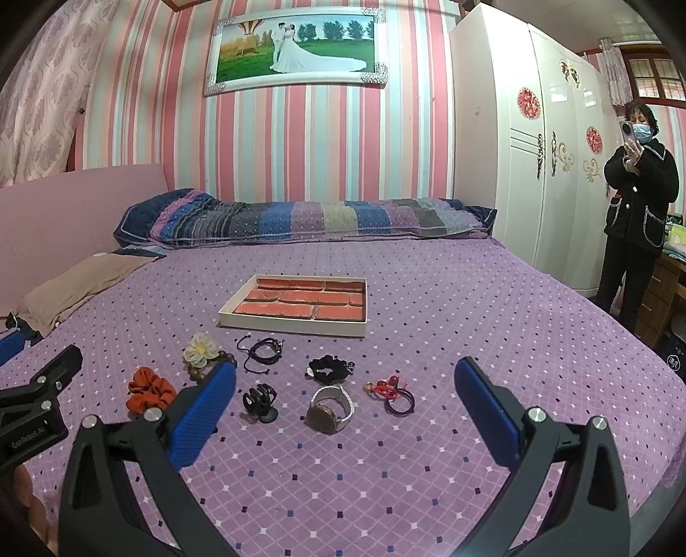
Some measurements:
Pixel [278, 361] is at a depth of 18.3 in.
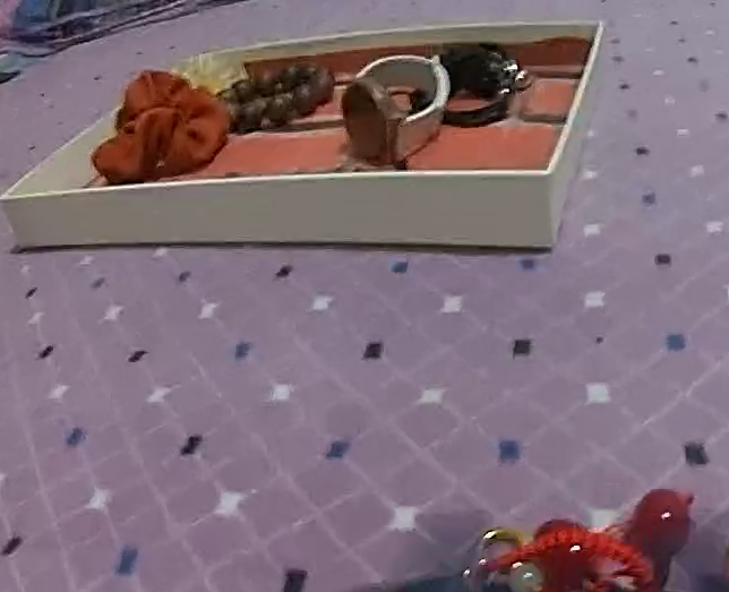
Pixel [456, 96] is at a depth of 17.3 in.
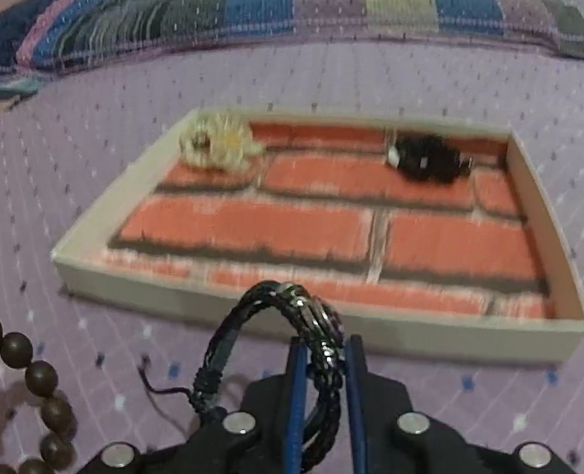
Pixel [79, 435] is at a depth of 6.9 in.
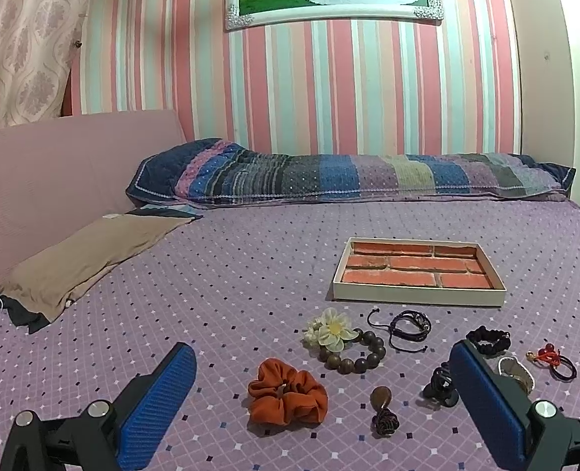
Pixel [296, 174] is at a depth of 53.1 in.
